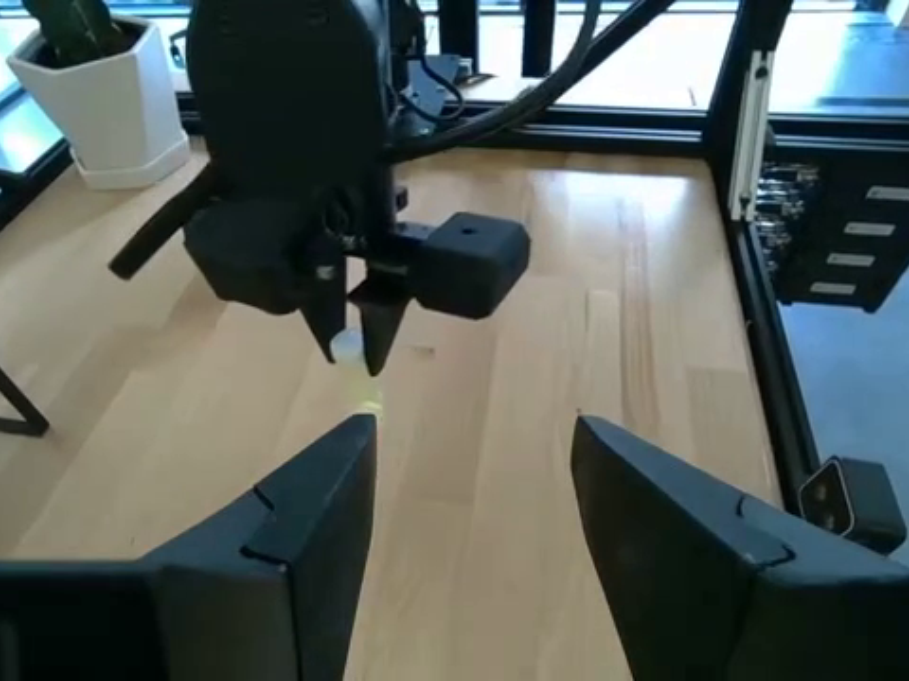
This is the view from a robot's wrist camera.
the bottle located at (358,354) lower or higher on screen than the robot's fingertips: higher
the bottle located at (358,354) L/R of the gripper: left
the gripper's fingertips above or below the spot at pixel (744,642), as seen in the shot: above
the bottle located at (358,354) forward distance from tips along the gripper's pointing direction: 9.4 in
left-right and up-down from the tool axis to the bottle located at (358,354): left: 1.8 in and down: 2.8 in
